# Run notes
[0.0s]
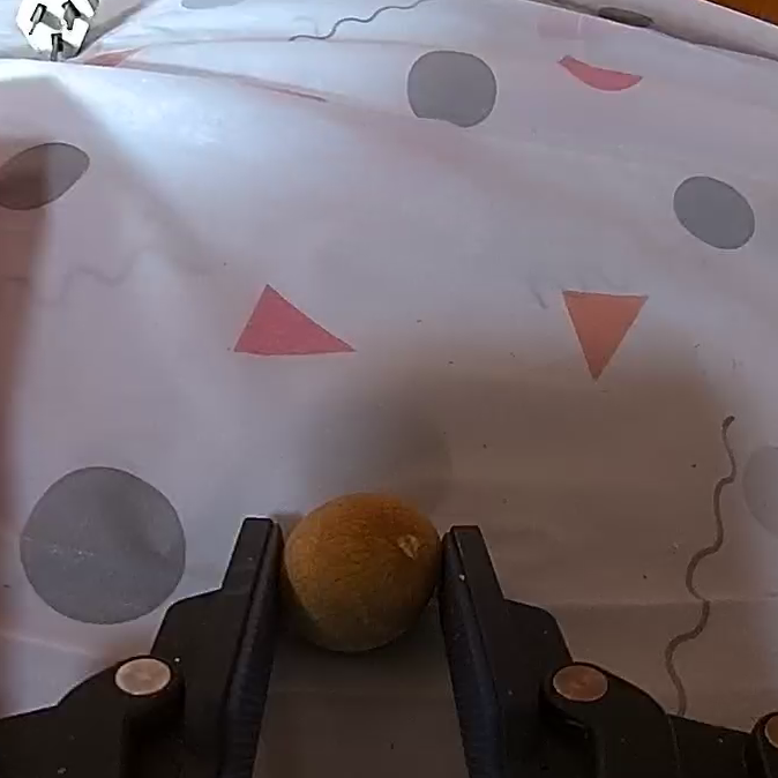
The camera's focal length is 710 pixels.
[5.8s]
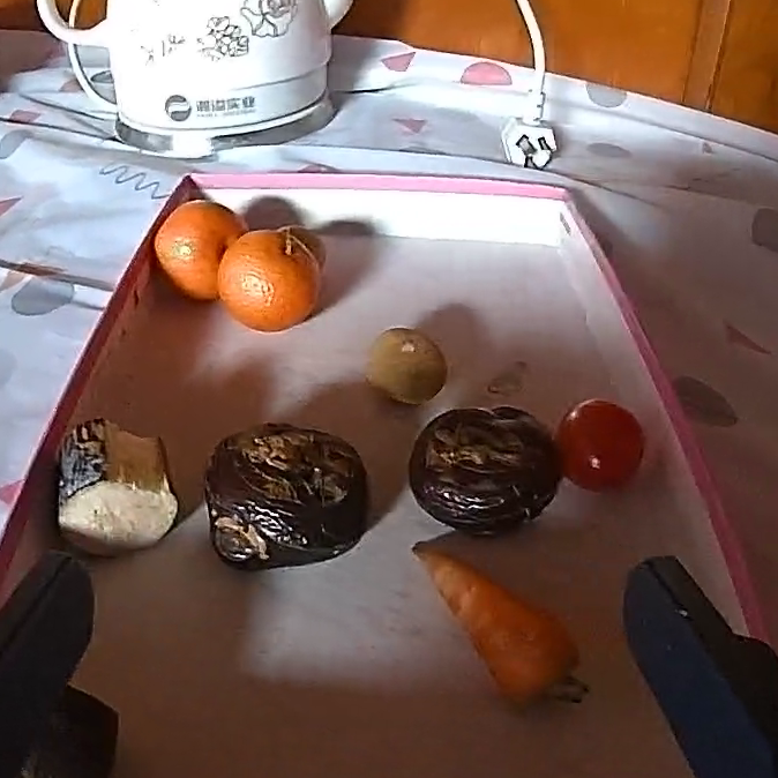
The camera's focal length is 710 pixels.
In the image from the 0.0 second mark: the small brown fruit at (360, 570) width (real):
24 mm
